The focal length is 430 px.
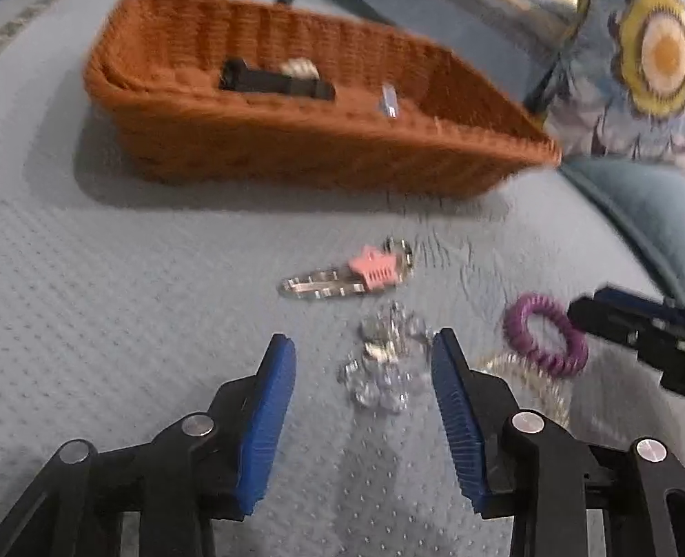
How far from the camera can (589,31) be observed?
382 millimetres

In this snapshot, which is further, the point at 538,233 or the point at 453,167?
the point at 538,233

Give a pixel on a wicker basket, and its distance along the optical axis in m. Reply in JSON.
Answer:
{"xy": [200, 127], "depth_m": 0.163}

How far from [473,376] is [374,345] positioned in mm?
81

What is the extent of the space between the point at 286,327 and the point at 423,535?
3.72 inches

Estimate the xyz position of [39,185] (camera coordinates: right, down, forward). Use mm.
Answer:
(-153, -42, 169)

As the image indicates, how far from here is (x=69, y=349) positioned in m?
0.127

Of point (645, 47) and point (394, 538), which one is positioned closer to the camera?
point (394, 538)

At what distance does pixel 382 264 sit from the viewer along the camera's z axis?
192 mm

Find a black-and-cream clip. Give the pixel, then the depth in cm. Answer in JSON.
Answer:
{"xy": [271, 80], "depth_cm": 17.3}

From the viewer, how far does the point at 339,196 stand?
23.8 centimetres

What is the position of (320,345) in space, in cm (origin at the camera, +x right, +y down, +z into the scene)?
(-0.9, 2.6, 16.6)

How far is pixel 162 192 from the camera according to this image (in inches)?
7.67

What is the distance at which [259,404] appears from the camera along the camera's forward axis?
0.293 feet

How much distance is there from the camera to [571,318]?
193 millimetres

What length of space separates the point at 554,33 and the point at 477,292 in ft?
1.558

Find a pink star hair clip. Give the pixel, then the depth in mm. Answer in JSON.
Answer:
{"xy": [376, 267], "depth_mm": 191}

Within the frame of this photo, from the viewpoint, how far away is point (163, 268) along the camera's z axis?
16.6 cm

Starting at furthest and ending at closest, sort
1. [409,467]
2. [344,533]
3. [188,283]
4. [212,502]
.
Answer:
[188,283], [409,467], [344,533], [212,502]

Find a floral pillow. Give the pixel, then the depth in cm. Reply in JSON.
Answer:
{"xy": [654, 58], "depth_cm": 36.3}

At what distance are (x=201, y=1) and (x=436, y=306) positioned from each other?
0.271 metres

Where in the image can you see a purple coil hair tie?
[544,334]
